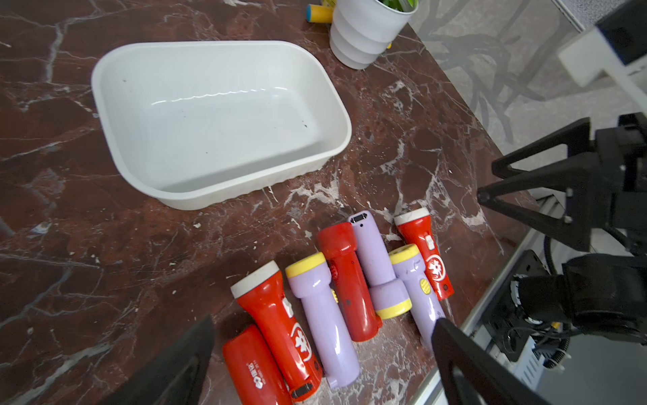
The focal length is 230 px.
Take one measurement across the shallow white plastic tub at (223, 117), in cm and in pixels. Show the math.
Physical size ~ 25.0 cm
Opposite edges: (108, 144), (325, 73)
Size in pixels = sqrt((325 - 108)**2 + (144 - 73)**2) = 228 px
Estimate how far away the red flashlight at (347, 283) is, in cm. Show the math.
Physical size ~ 3.4 cm
Opposite edges: (335, 287), (364, 278)
Size in pixels = sqrt((364 - 335)**2 + (287 - 278)**2) = 30 px
Distance from the camera = focal length * physical size / size in pixels = 230 * 3.4 / 30 = 26.1 cm
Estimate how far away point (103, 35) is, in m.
0.283
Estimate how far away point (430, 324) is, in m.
0.274
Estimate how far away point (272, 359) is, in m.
0.205
